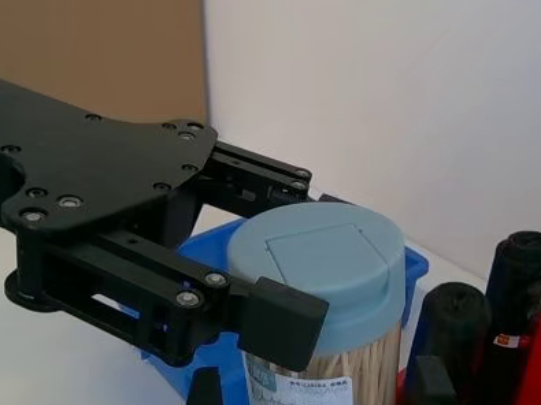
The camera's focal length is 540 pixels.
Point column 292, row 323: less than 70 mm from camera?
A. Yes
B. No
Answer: B
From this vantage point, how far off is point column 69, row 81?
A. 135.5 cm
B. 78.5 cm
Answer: B
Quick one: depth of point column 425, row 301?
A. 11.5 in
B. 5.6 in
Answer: A
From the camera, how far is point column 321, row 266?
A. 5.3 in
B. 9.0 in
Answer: A
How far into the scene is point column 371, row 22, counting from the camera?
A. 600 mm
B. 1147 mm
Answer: A
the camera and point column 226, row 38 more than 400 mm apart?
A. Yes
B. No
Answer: A
